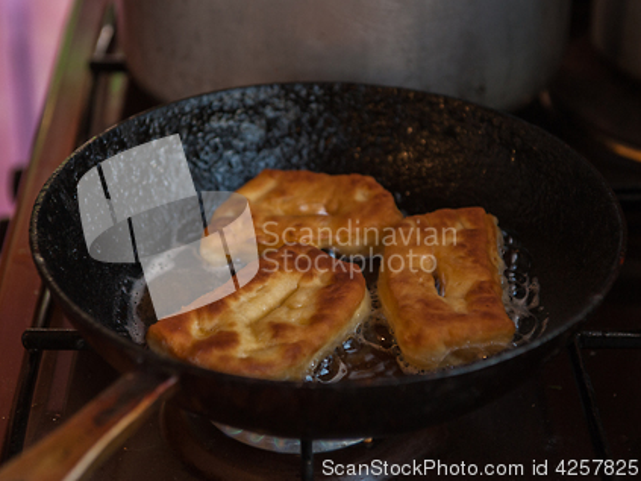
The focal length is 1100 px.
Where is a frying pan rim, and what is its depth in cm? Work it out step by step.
Location: (175, 364)
Edge pixels: (43, 273), (625, 251)
Size in pixels = √((625 − 43)² + (273 − 251)²) = 582 px
Physical size ≈ 23.9 cm
Depth = focal length × physical size / size in pixels = 1100 × 23.9 / 582 = 45.2 cm
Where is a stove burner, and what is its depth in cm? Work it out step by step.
Location: (282, 440)
Edge pixels: (212, 424), (362, 440)
Size in pixels = √((362 − 212)² + (440 − 424)²) = 151 px
Physical size ≈ 7.1 cm
Depth = focal length × physical size / size in pixels = 1100 × 7.1 / 151 = 51.7 cm
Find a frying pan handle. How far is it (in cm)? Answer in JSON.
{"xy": [90, 431], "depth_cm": 42.8}
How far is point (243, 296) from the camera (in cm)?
55.9
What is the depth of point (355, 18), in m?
0.66
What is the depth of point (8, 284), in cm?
62.0
